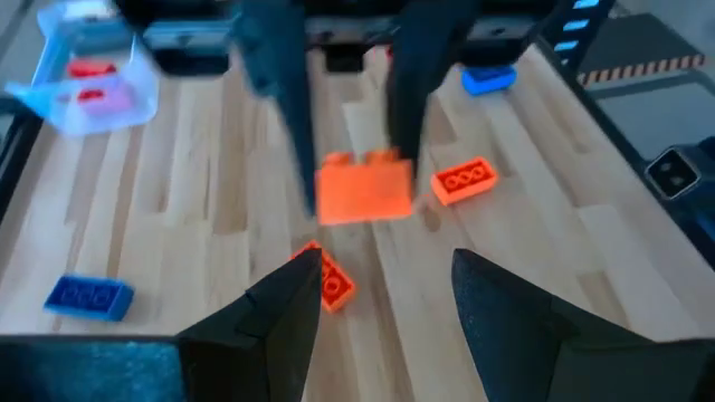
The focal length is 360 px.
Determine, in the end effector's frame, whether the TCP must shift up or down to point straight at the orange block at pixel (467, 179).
Down

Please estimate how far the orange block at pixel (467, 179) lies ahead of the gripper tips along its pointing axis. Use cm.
28.8 cm

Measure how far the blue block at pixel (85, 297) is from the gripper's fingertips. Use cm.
35.3 cm

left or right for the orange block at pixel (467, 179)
Right

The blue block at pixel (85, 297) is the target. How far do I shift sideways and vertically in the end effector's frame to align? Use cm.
Left 26.6 cm; down 14.0 cm

